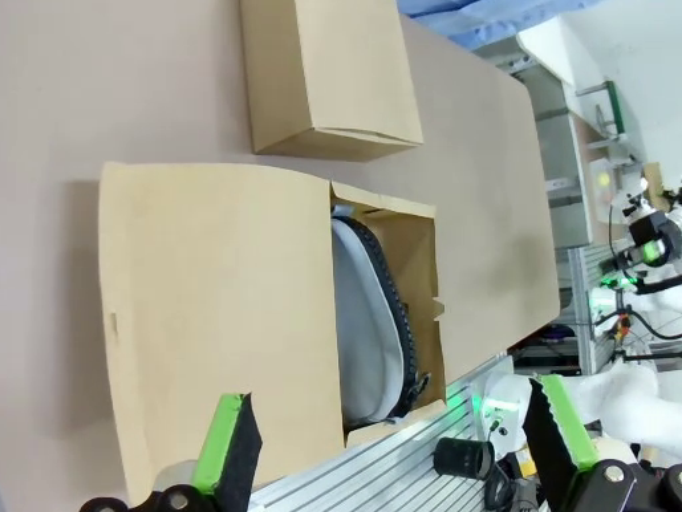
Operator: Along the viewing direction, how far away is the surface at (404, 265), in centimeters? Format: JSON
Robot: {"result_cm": 58.9}
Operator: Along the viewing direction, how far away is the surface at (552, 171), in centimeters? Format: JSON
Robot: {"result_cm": 197.6}
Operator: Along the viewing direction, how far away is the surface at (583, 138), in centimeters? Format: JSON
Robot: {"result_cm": 185.8}
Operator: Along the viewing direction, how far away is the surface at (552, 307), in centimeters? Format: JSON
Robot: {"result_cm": 108.6}
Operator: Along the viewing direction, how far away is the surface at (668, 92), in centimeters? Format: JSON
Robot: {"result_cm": 236.0}
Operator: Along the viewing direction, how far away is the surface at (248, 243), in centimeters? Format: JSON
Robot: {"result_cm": 36.6}
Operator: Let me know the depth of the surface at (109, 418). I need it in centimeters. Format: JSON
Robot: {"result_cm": 33.8}
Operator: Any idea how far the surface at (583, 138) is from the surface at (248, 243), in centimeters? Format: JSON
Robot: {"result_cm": 192.8}
